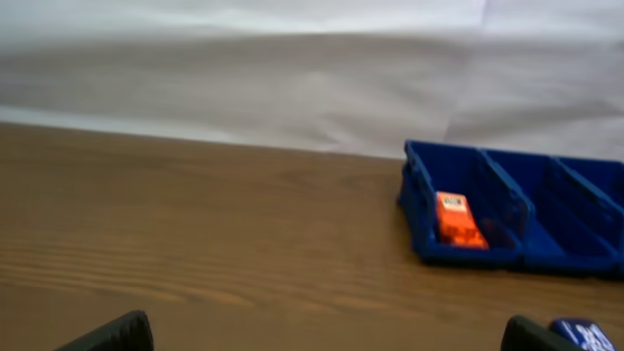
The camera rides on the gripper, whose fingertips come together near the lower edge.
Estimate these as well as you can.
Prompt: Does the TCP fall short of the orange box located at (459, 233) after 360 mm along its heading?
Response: No.

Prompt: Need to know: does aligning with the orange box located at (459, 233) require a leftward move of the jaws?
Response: No.

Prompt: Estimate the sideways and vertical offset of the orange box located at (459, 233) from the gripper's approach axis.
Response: Right: 132 mm; down: 128 mm.

